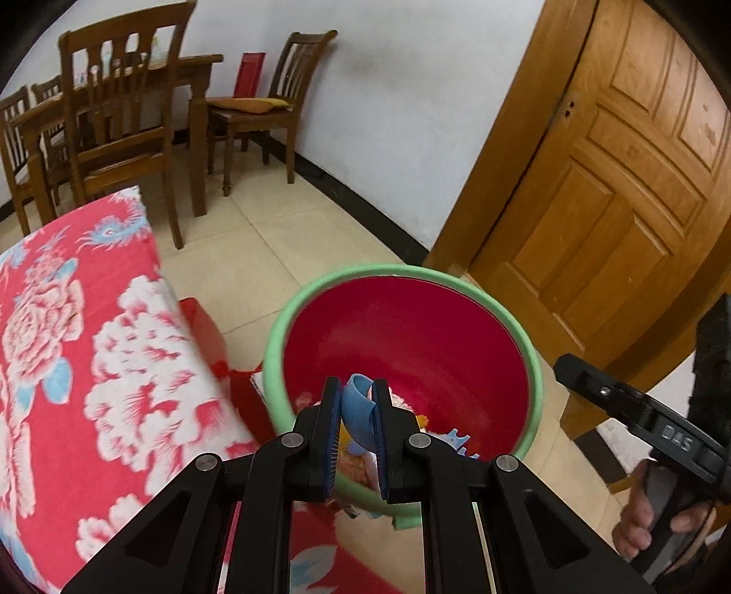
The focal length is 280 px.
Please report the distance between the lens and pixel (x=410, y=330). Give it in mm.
355 mm
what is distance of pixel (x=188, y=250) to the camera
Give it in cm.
96.4 cm
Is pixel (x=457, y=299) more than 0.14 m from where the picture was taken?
Yes
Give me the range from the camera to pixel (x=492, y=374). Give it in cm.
29.0 cm
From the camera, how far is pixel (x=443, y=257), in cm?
105.1 cm
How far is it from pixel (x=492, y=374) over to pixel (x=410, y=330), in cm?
11.9 cm
